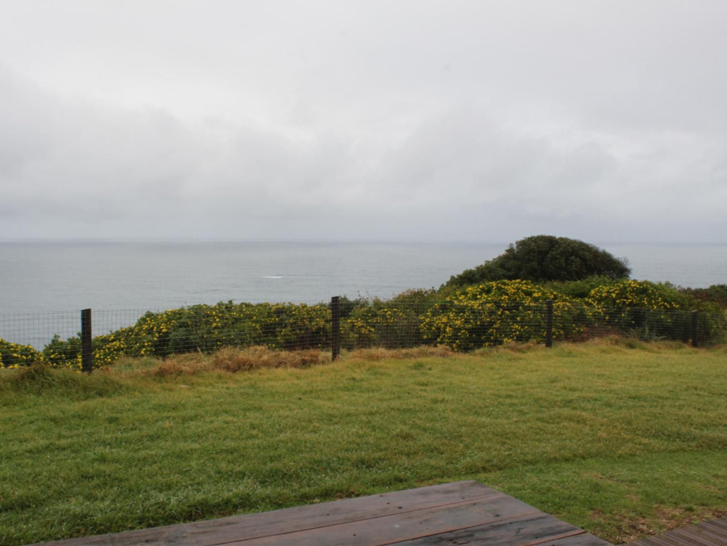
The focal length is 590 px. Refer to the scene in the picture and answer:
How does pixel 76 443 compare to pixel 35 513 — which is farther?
pixel 76 443

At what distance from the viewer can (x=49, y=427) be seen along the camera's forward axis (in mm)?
5902

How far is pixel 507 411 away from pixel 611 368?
4.20m

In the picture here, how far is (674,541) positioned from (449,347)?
374 inches

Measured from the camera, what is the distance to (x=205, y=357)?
980 centimetres

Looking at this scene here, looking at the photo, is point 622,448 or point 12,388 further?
point 12,388

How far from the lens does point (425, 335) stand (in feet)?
45.5

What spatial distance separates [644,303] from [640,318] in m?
1.14

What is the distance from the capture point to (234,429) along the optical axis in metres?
5.86

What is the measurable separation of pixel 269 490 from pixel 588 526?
220 centimetres

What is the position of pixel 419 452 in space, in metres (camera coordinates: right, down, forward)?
(0.51, 1.60, 5.26)

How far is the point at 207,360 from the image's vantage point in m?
9.30

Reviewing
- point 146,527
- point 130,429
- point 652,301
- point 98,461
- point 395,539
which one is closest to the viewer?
point 395,539

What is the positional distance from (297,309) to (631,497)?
898 cm

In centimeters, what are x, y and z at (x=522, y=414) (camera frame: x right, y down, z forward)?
(183, 163, 677)

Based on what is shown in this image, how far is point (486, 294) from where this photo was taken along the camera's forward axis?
51.5 feet

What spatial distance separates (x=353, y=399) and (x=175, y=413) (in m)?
2.12

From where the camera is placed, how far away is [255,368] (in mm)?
9086

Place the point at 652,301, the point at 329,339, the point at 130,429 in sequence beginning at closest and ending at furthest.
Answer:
the point at 130,429, the point at 329,339, the point at 652,301

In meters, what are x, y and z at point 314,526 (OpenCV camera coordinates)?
(-0.23, 1.18, 2.74)

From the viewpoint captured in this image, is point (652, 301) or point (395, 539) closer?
point (395, 539)

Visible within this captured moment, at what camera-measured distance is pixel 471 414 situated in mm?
6699

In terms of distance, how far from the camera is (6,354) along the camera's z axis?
30.5 ft
